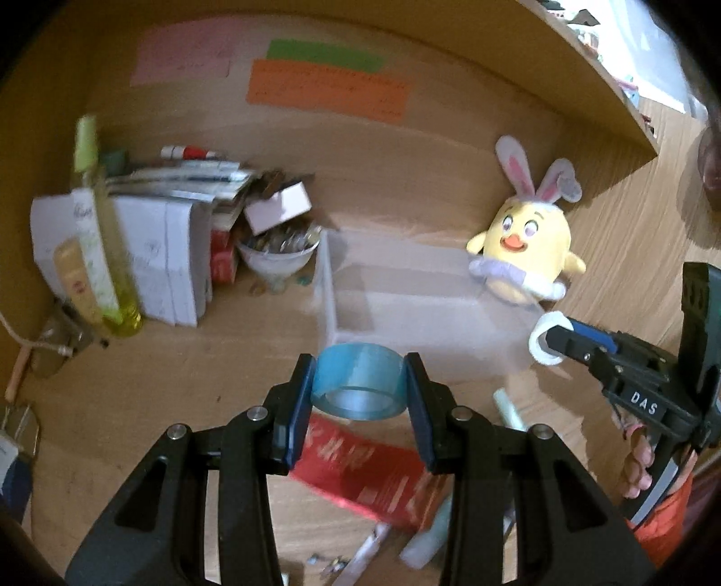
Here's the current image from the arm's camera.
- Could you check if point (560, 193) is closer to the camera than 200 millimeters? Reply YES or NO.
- NO
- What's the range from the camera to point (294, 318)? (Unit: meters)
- 0.301 meters
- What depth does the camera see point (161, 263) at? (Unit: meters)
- 0.204 meters
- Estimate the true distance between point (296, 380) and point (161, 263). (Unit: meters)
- 0.201 meters
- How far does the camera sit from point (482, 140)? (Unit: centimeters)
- 36.5 centimeters
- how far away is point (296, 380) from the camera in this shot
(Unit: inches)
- 3.7 inches
